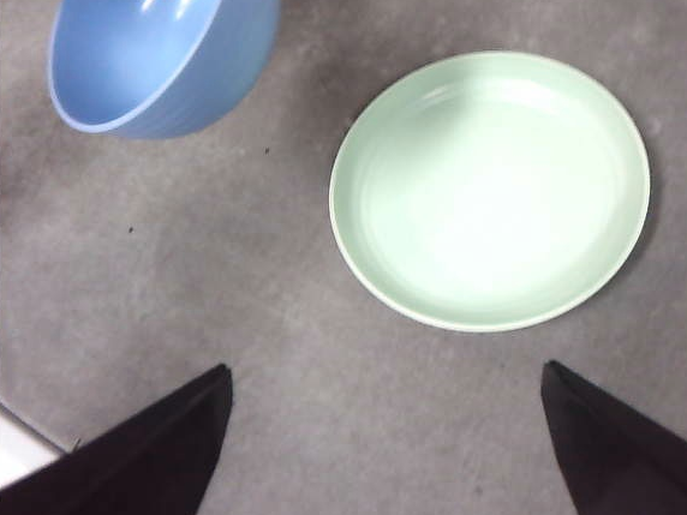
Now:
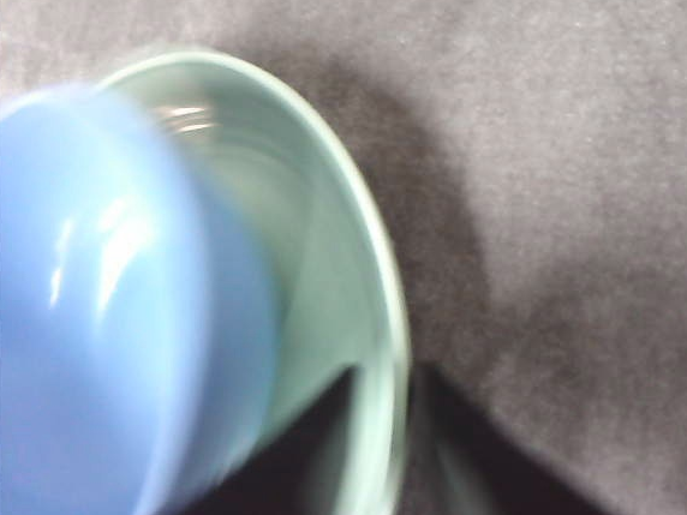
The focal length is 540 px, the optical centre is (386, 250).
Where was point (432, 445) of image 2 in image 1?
on the gripper
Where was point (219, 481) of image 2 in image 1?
on the gripper
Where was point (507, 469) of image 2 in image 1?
on the gripper
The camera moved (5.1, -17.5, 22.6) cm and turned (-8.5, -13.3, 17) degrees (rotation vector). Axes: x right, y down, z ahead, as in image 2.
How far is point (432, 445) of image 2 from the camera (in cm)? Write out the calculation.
In image 1: it moves with the camera, so can't triangulate
Depth by eye: about 10.1 cm
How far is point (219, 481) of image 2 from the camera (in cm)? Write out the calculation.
In image 1: it moves with the camera, so can't triangulate
Depth by eye: about 7.6 cm
